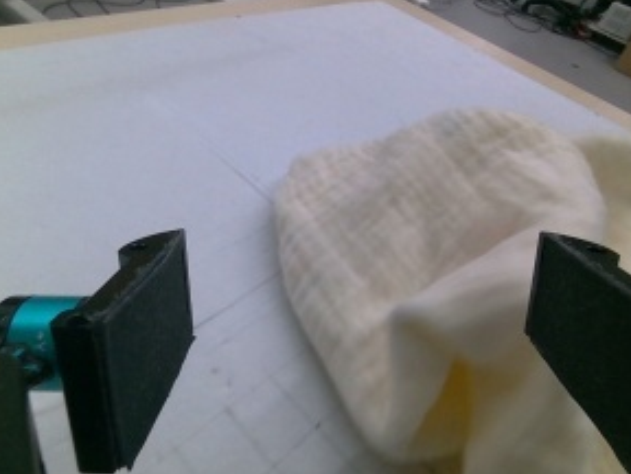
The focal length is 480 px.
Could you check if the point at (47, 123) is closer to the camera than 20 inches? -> Yep
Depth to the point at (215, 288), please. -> 7.7 inches
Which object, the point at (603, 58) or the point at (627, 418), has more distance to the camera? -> The point at (603, 58)
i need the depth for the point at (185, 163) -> 9.7 inches
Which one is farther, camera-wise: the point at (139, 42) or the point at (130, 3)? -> The point at (130, 3)
